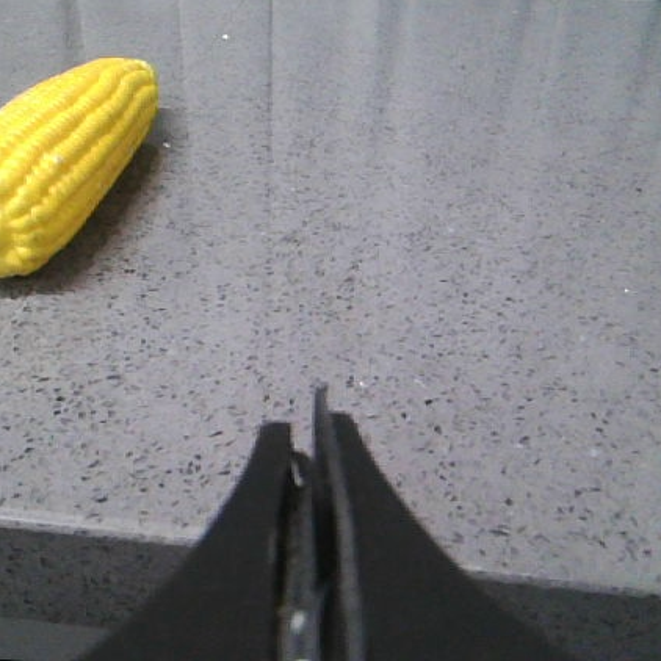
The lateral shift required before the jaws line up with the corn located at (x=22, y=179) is 9.4 cm to the left.
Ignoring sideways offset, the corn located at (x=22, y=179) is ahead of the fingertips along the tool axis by 15.1 cm.
